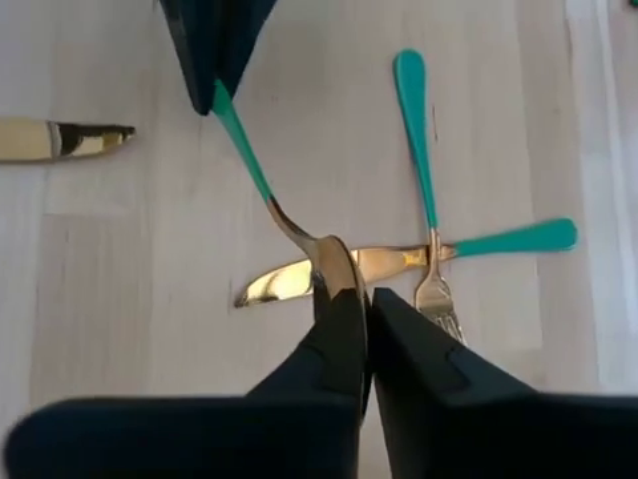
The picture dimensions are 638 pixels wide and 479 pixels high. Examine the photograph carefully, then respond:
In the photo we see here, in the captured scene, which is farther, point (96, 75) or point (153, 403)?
point (96, 75)

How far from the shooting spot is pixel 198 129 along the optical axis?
0.215 meters

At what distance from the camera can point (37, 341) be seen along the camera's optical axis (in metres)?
0.180

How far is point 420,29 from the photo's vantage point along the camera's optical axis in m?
0.271

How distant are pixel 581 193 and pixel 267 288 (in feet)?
0.768

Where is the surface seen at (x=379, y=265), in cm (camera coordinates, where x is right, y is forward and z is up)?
(3.3, 23.6, -1.4)

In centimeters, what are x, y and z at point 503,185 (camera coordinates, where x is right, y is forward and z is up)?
(11.9, 27.7, 3.5)

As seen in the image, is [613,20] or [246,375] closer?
[246,375]

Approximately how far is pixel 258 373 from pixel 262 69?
0.156 meters

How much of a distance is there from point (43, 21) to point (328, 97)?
14.0cm

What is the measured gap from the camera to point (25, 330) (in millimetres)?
179

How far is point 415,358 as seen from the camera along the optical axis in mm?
71

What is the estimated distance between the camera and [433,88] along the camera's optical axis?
268 mm

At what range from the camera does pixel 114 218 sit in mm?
196

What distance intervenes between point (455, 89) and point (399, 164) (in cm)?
6.9

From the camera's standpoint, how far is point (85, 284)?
189 mm

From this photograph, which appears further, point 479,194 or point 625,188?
point 625,188
